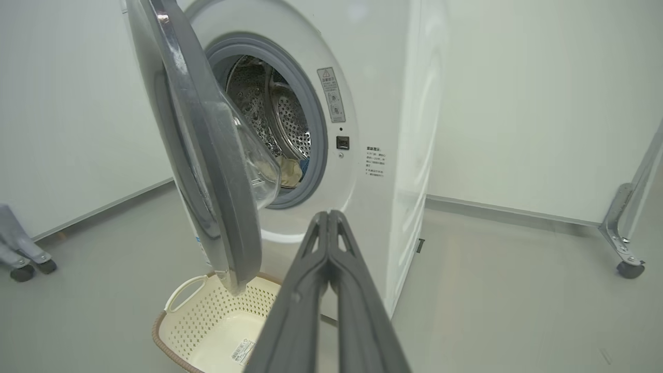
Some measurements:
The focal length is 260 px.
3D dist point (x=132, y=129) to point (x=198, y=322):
106 cm
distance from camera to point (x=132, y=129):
121 cm
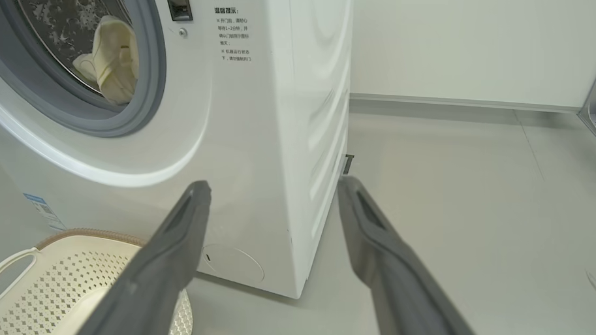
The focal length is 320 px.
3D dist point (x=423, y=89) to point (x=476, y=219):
40 cm
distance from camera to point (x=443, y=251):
64 cm
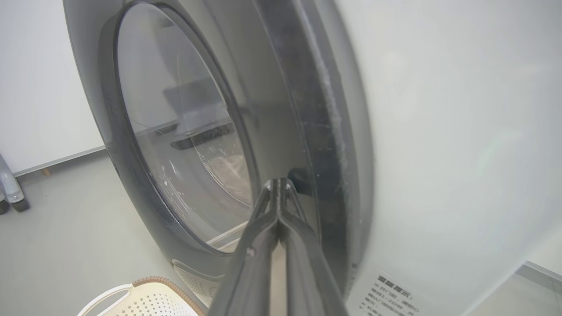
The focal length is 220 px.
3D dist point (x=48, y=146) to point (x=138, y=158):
96 cm
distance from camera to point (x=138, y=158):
35 cm
